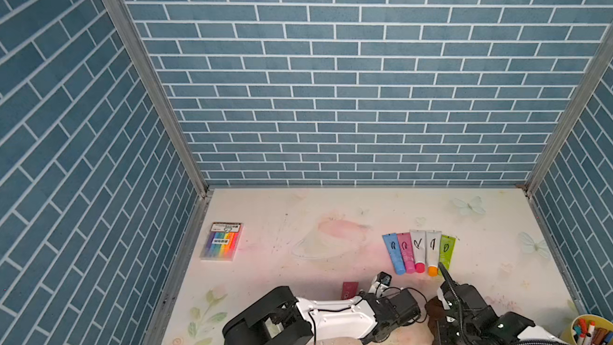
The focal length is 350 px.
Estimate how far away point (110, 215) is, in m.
0.80
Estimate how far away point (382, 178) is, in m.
1.25
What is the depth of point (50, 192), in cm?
64.4
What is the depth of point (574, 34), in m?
0.88
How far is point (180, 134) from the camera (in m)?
1.07
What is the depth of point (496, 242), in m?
1.09
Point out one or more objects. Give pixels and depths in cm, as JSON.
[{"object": "white orange-capped toothpaste tube", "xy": [433, 238], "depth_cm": 107.4}, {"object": "rainbow highlighter pen pack", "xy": [221, 243], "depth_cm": 106.6}, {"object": "blue toothpaste tube", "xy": [391, 241], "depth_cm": 107.2}, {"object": "magenta toothpaste tube", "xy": [404, 238], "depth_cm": 108.7}, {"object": "white pink-capped toothpaste tube", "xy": [418, 237], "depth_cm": 108.3}]
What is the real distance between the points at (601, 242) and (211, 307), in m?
1.07
